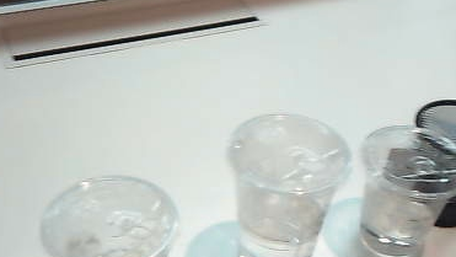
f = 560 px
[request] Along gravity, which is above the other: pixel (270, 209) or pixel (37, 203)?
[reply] Pixel (270, 209) is higher.
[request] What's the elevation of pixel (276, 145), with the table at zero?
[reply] Its height is 14.7 cm.
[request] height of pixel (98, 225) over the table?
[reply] It's 12.2 cm up.
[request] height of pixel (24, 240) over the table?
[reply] Its height is 0.0 cm.
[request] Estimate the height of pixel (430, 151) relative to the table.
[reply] Its height is 11.0 cm.
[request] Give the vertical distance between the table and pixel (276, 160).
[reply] Its height is 14.5 cm.
